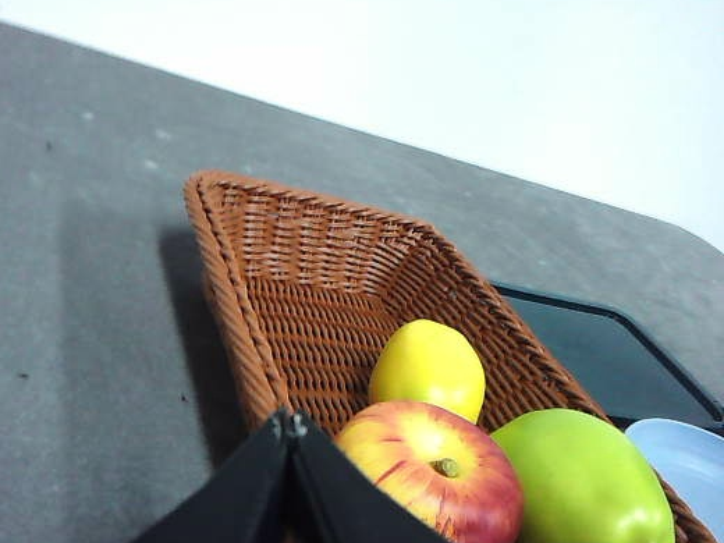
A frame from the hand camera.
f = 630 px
Tell me the sideways offset of the lemon @ (428, 369) relative to the end effector. I need it in inches. Use signs: + is right. -> 2.5
From the camera's perspective on the wrist, up or down to point at the red apple @ (435, 474)? -> down
How far is it from the fingertips to the green apple @ (585, 485)? I need it in inches. -> 6.3
left or right for the red apple @ (435, 474) -> right
how far ahead along the gripper direction is the red apple @ (435, 474)
I need it in inches. -> 3.0
